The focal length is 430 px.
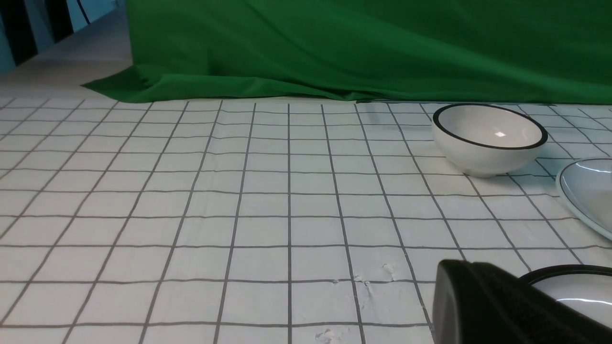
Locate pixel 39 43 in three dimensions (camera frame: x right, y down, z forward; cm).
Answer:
(-58.8, -29.4, 95.2)

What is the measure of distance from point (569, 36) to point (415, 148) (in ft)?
1.01

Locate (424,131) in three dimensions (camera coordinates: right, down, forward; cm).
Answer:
(15.1, -6.0, 55.6)

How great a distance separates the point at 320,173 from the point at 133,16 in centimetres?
35.4

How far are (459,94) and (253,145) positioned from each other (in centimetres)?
32.9

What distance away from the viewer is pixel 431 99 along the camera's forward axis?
0.64 meters

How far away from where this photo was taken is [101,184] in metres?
0.42

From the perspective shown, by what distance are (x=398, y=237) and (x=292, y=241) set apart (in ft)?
0.30

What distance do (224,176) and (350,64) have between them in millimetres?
279

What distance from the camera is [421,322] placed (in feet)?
0.97

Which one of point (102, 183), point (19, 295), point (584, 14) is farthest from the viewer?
point (584, 14)

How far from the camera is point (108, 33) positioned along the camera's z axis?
0.88 metres

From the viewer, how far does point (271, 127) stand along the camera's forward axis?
1.801 ft

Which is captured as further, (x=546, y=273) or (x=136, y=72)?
(x=136, y=72)

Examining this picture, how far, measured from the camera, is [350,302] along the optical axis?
0.31 meters

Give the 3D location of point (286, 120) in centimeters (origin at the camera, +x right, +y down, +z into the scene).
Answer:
(-2.8, -7.6, 57.0)

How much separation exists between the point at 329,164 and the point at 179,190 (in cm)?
16.0

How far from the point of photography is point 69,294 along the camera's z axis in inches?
12.02

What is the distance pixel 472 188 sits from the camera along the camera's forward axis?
1.461 feet

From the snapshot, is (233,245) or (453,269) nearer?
(453,269)

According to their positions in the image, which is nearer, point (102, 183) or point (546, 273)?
point (546, 273)

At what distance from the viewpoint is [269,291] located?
0.32 metres

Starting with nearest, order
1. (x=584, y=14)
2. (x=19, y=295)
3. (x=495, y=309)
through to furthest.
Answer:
(x=495, y=309)
(x=19, y=295)
(x=584, y=14)
